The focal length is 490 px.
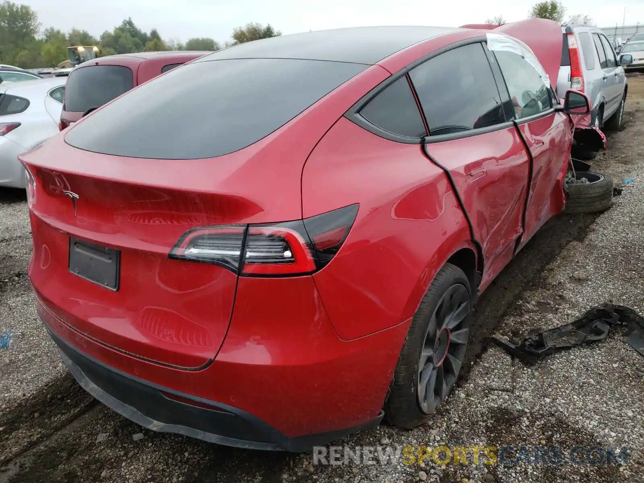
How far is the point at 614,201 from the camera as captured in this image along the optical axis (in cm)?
513

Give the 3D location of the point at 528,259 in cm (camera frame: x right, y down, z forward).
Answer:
(166, 15, 397)

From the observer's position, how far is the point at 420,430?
226cm

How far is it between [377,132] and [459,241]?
596 millimetres

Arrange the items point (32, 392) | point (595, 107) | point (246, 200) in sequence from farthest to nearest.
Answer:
point (595, 107) > point (32, 392) > point (246, 200)

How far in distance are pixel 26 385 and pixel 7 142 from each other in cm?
470

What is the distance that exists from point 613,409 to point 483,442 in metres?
0.68

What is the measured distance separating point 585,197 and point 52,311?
4565 mm

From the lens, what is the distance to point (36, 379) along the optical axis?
2.70m

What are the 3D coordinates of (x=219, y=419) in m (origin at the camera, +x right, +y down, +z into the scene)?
(-0.34, 0.59, 1.63)

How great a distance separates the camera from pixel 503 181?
2523 millimetres

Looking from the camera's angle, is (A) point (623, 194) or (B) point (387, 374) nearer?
(B) point (387, 374)

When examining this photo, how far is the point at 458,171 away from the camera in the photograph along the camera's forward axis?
6.88ft

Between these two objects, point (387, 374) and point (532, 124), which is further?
point (532, 124)

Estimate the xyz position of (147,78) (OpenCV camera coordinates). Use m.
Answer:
(-1.95, -1.82, 5.51)

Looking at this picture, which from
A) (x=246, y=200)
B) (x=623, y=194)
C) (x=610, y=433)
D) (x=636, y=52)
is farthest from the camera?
(x=636, y=52)

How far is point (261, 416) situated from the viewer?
1.61 m

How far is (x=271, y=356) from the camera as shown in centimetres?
152

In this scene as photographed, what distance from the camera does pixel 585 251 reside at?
4.06 meters

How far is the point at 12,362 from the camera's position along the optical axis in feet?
9.50

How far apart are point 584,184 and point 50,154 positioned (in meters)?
4.58

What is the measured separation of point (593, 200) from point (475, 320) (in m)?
2.42

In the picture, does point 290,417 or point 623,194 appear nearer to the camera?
point 290,417
